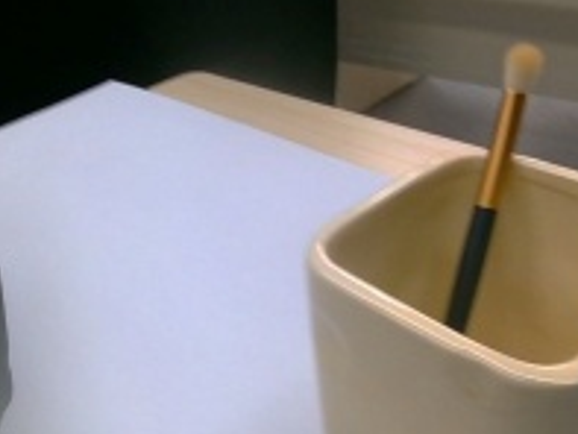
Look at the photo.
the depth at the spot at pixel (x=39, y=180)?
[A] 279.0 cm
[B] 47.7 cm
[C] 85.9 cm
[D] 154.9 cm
B
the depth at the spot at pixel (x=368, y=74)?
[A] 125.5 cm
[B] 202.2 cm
B
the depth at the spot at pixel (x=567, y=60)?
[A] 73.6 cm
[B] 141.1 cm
B
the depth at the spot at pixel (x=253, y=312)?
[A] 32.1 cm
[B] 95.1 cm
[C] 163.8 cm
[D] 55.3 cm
A
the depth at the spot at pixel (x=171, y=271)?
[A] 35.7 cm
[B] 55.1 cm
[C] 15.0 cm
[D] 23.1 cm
A
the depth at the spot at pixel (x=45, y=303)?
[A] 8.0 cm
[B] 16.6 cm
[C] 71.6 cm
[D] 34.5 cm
D
